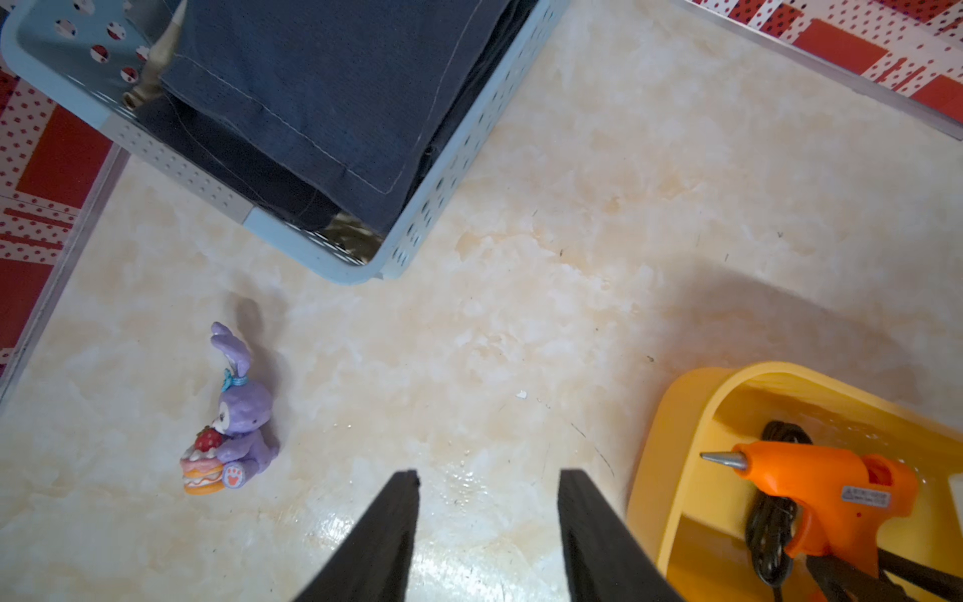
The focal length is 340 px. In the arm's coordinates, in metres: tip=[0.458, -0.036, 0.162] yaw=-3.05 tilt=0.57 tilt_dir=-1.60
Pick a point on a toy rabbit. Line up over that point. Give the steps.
Toy rabbit: pixel (234, 417)
Going straight down, the gripper lands at: (469, 394)
Error right in the picture ≈ -0.141 m
Error up in the picture ≈ -0.006 m
Picture right, in the arm's axes = (cos(yaw), sin(yaw)) = (cos(-3.05), sin(-3.05)) = (-0.996, -0.091)
Picture up, in the arm's axes = (-sin(yaw), cos(yaw)) = (0.091, -0.996)
Move = error right × picture right + error up × picture up = -0.141 × (-0.996, -0.091) + (-0.006) × (0.091, -0.996) = (0.140, 0.019) m
Target = tip + move = (0.458, -0.036) + (0.140, 0.019) = (0.598, -0.017) m
Length of the move = √(0.140² + 0.019²) = 0.141 m
Lined up before the move (within 0.02 m)? 0.141 ≥ 0.02, so no
